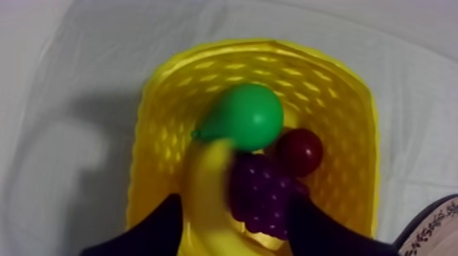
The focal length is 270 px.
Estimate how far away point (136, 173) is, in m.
0.201
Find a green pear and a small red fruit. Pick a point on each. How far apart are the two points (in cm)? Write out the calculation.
Green pear: pixel (251, 116), depth ≈ 25.6 cm
Small red fruit: pixel (298, 151), depth ≈ 26.8 cm
Offset across the image ≈ 6.2 cm
Depth offset = 26.8 − 25.6 = 1.2 cm
Distance = √(offset across the image² + depth offset²) = √(6.2² + 1.2²) = 6.3 cm
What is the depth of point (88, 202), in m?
0.302
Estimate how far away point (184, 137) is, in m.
0.284
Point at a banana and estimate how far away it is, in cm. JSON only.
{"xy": [206, 197], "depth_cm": 25.2}
